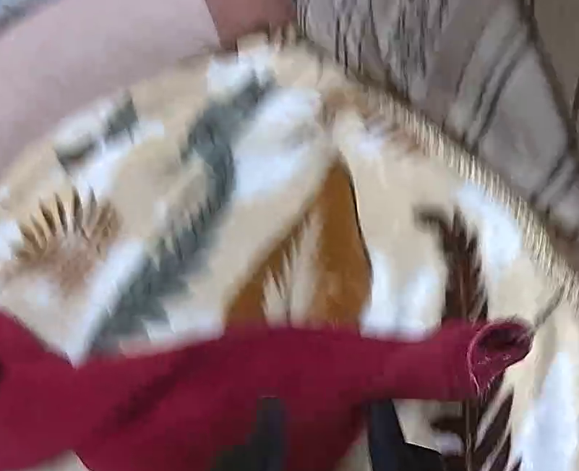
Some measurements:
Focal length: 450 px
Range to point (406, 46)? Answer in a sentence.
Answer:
It's about 362 mm away.
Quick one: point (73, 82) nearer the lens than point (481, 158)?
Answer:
No
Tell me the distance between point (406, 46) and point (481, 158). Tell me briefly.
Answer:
Around 129 mm, point to point.
